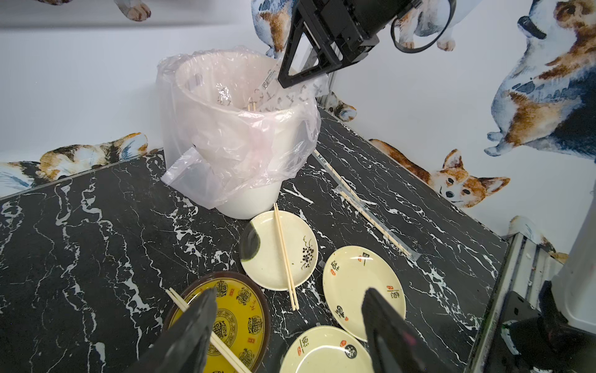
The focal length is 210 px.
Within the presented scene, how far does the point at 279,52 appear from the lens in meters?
0.625

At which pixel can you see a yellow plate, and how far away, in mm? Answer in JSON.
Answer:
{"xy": [245, 310], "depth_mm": 328}

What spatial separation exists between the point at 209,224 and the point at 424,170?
25.91 inches

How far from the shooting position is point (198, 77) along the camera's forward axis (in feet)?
1.112

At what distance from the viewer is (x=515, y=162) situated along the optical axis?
50.5 cm

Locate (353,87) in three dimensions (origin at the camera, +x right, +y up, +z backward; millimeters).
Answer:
(227, 326, -763)

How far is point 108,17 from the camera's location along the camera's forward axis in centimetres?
36.7

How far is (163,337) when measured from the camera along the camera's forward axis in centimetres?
6.1

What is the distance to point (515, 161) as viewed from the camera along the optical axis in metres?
0.505

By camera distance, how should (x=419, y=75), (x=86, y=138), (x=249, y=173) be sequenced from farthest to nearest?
(x=419, y=75) → (x=86, y=138) → (x=249, y=173)

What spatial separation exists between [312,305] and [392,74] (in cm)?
65.1

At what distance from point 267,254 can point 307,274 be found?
0.082 metres

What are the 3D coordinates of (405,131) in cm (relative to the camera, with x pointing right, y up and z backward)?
(37.0, 15.6, -67.6)

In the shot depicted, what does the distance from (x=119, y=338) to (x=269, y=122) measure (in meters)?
0.342

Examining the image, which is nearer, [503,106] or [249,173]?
[249,173]

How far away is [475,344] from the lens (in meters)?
0.357

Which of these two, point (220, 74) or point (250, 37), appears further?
point (250, 37)

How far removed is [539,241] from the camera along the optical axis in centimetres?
52.2
